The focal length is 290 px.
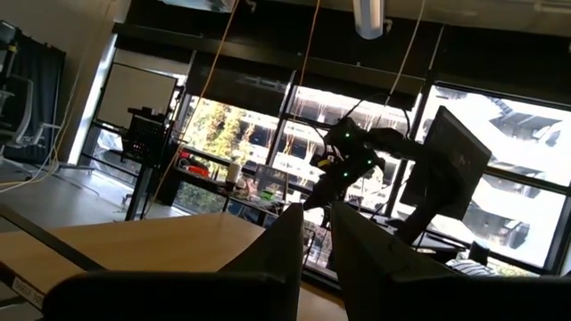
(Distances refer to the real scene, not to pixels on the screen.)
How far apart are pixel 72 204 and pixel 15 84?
1.663 m

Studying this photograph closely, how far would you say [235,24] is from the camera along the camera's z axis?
3.820 m

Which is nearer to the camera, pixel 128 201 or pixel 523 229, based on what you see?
pixel 523 229

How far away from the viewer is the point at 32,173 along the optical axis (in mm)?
3385

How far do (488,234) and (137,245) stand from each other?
3777 mm

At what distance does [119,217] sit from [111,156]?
4.411 ft

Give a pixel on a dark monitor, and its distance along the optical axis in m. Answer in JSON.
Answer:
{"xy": [446, 169], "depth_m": 0.726}

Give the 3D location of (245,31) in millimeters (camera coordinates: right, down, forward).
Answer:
(-555, -1736, 3780)

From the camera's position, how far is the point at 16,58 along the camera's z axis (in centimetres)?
328.4

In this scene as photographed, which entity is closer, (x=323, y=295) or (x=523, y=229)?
(x=323, y=295)

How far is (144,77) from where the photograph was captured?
3.941 metres

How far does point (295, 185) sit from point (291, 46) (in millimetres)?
1742

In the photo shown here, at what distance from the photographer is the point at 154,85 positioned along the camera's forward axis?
3902 mm

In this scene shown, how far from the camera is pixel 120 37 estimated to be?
424.8 centimetres

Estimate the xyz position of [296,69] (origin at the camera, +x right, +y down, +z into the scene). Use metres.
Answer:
(0.107, -1.179, 3.599)

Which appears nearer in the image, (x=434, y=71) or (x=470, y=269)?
(x=470, y=269)

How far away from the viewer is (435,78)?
124.93 inches

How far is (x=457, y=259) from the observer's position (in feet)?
3.857
